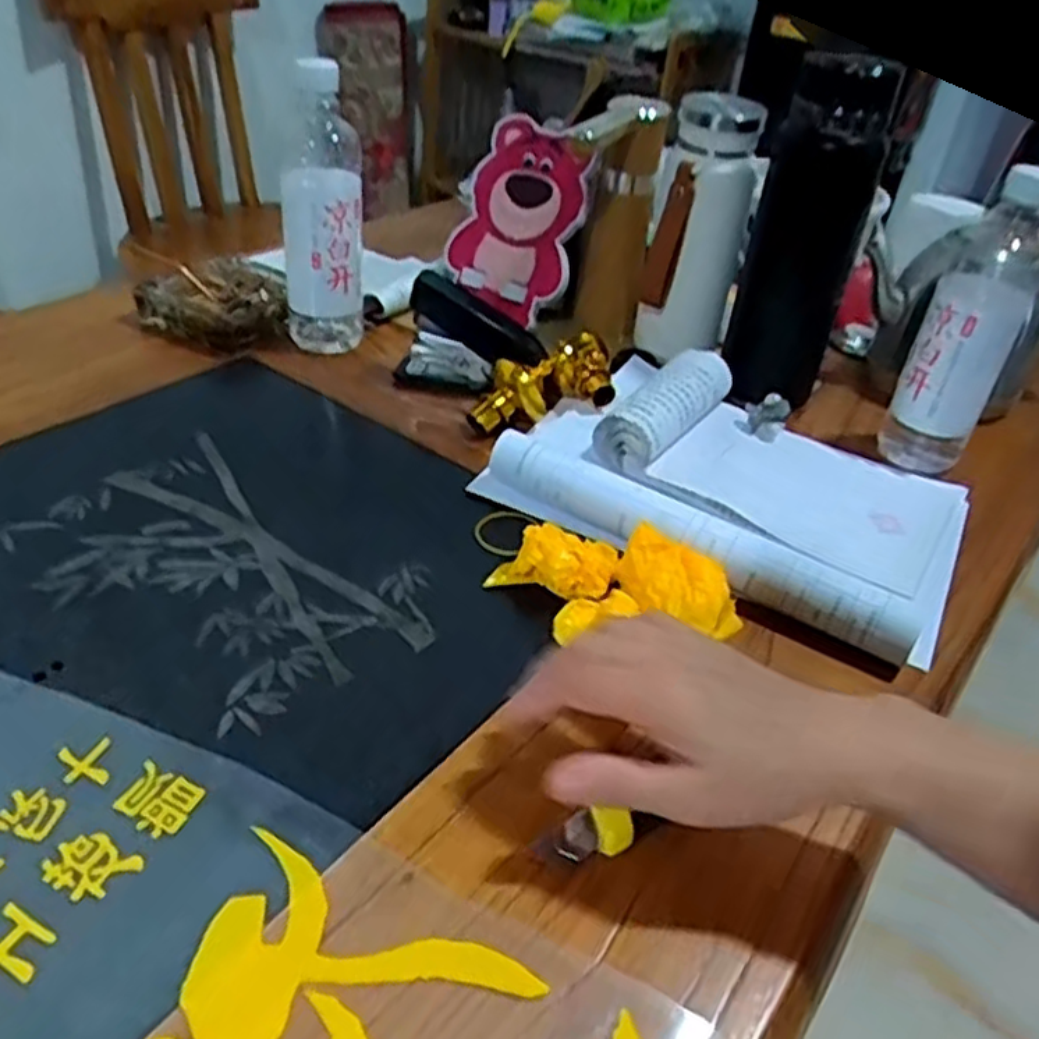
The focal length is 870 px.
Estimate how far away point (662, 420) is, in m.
0.620
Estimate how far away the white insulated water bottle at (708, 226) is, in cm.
75.5
